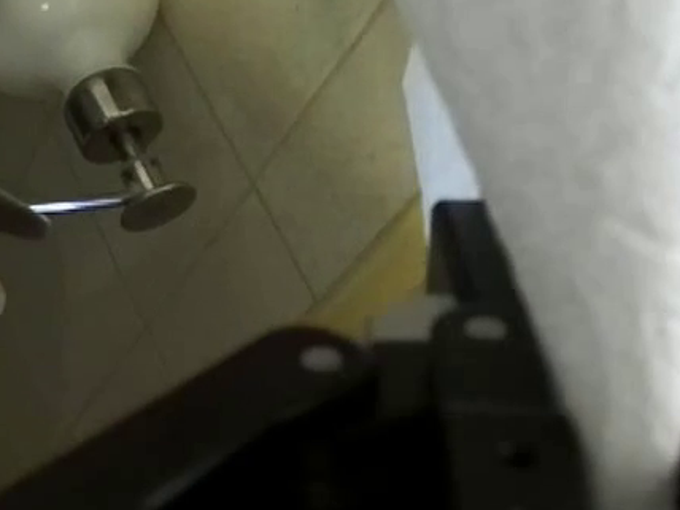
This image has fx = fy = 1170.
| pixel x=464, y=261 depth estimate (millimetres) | 149 |
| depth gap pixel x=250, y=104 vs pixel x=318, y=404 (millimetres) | 295 |
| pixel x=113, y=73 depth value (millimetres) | 413 |
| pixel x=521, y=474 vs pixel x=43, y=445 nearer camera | pixel x=521, y=474 |
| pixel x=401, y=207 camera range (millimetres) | 365 |
